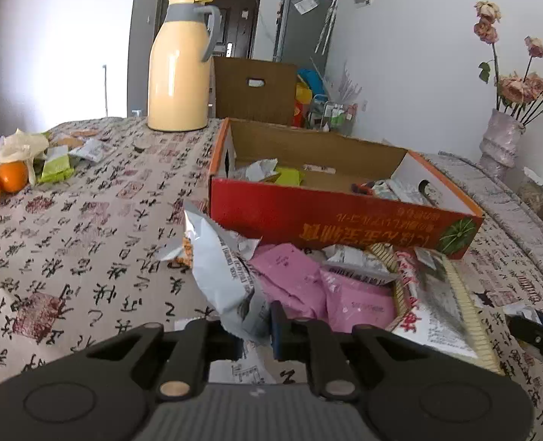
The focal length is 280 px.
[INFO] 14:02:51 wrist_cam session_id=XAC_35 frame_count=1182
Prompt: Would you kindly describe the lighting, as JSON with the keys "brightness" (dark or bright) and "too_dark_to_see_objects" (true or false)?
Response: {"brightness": "bright", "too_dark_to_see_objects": false}

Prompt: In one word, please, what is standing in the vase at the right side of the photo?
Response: Flowers

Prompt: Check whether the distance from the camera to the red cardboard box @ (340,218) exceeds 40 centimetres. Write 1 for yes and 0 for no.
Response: 0

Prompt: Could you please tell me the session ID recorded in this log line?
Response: The session ID is XAC_35.

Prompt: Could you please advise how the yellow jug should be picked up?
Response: By its handle, keeping it upright.

